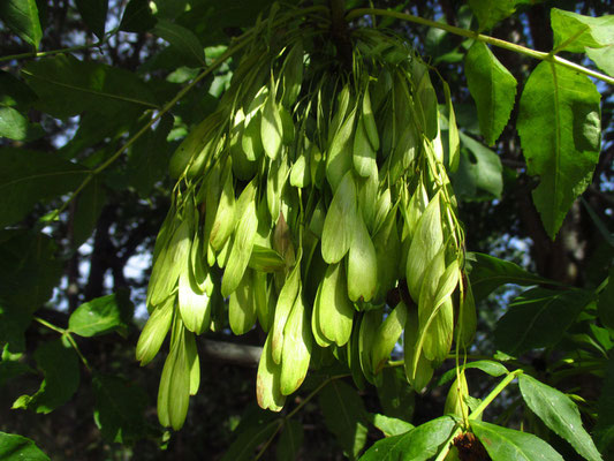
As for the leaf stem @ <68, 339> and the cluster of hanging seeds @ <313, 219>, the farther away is the leaf stem.
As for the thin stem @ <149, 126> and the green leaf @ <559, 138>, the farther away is the thin stem.
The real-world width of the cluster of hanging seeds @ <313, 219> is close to 10 cm.
